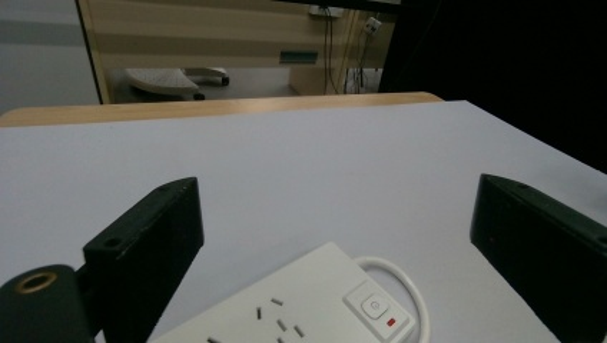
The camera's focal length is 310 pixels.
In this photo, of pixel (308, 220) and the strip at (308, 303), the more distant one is pixel (308, 220).
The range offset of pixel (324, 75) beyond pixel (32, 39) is 620mm.
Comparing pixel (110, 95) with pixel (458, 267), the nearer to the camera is pixel (458, 267).
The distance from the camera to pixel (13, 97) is 1153mm.
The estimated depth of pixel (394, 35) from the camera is 1351mm.
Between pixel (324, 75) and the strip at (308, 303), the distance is 1628mm.
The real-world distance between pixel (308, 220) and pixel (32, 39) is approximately 1338mm.
